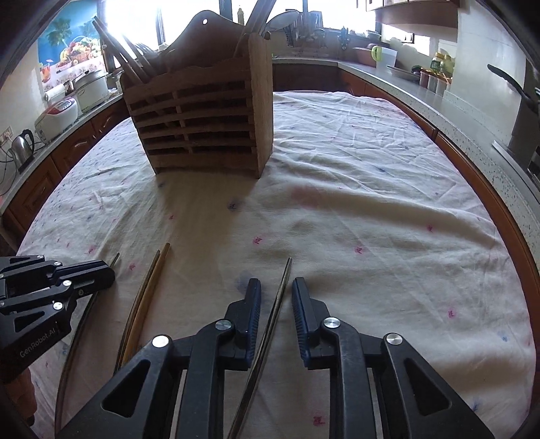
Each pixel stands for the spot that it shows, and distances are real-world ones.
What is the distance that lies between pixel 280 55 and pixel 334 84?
479mm

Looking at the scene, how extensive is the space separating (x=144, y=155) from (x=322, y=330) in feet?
1.057

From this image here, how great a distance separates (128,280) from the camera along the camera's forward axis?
12.9cm

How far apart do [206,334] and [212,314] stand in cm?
4.8

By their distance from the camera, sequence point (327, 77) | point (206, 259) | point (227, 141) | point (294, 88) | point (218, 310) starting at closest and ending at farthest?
point (218, 310) → point (206, 259) → point (227, 141) → point (327, 77) → point (294, 88)

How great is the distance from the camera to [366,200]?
0.170 metres

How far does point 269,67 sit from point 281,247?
0.165 m

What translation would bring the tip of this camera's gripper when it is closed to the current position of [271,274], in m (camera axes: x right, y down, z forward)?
(-0.003, -0.009, 0.004)

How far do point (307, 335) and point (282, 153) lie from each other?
0.198 m

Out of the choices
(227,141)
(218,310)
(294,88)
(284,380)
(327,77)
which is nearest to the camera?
(284,380)

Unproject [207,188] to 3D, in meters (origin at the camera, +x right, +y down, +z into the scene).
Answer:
(-0.065, -0.041, 0.191)

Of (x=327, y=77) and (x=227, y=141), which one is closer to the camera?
(x=227, y=141)

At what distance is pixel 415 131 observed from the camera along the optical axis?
0.290m

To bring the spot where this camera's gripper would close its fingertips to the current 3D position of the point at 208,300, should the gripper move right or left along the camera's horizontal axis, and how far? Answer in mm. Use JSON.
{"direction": "left", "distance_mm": 42}

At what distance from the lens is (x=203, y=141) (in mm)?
177

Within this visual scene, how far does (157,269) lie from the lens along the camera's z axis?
0.437ft

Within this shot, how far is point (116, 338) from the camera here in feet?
0.326

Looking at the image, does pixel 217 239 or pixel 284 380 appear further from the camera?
pixel 217 239

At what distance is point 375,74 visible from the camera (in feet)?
1.757

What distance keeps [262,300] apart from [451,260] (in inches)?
6.22

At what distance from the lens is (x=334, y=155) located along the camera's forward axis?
0.221m

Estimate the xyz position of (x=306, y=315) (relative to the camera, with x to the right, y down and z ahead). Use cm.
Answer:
(1.4, 3.6, 8.5)

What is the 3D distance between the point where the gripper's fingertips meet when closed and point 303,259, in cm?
2.7

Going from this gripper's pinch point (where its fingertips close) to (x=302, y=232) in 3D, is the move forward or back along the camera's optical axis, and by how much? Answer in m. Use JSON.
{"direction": "forward", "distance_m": 0.024}

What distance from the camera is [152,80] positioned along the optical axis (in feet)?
0.418

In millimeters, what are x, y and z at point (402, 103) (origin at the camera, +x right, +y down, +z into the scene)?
(320, -321, 374)
